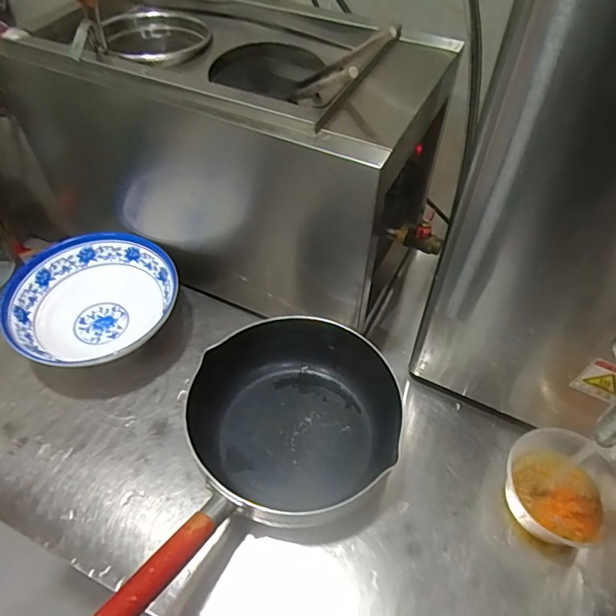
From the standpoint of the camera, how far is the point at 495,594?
1.511 feet

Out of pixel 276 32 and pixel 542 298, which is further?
pixel 542 298

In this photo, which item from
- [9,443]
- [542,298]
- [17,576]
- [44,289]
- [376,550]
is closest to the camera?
[376,550]

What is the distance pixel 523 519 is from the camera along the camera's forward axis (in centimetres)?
48.7

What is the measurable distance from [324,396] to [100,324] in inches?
11.86

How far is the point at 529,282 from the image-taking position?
2.243ft

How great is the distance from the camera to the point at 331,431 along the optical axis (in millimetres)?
566

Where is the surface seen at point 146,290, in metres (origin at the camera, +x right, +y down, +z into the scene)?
(-0.212, -0.023, 0.651)

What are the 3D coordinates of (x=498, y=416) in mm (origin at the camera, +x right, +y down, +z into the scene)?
(226, 129, 581)

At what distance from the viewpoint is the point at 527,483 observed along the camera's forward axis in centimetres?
51.1

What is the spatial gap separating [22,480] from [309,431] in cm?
31.3

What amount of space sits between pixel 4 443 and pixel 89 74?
1.348ft

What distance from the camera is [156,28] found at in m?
0.59

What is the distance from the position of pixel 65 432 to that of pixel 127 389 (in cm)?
8.1

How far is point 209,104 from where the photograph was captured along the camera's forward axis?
456 mm

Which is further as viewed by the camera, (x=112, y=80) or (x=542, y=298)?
(x=542, y=298)

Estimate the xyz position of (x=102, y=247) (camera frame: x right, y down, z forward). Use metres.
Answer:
(-0.274, -0.080, 0.662)

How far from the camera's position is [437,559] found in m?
0.48

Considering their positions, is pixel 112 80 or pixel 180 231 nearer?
pixel 112 80

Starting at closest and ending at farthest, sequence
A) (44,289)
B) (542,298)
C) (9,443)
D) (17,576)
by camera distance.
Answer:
(9,443), (44,289), (542,298), (17,576)

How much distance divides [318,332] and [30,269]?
370mm

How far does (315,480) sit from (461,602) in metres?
0.18

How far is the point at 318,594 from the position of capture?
0.47 m
